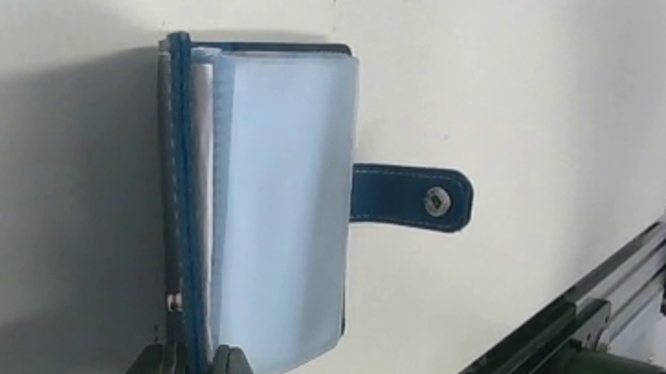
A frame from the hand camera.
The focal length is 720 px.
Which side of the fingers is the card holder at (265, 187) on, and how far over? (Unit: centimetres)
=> right: 1.4 centimetres
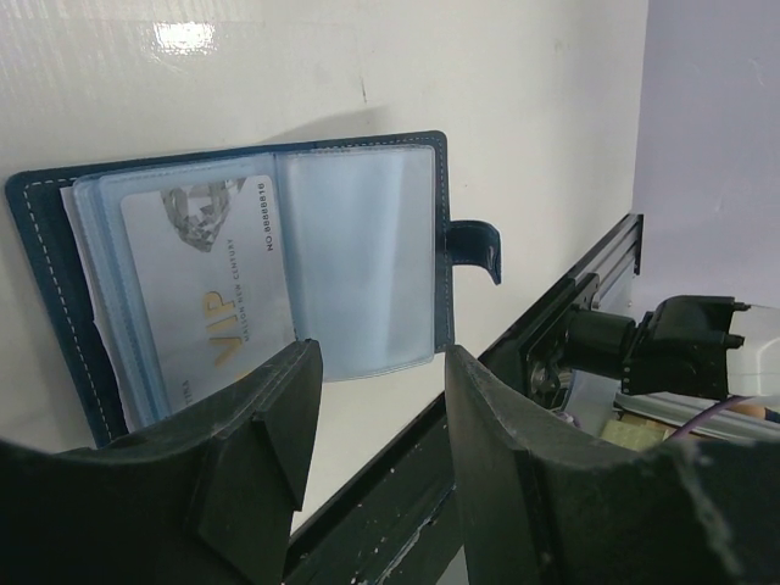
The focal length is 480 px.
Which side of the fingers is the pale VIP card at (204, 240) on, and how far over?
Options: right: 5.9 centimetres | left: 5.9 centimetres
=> left: 5.9 centimetres
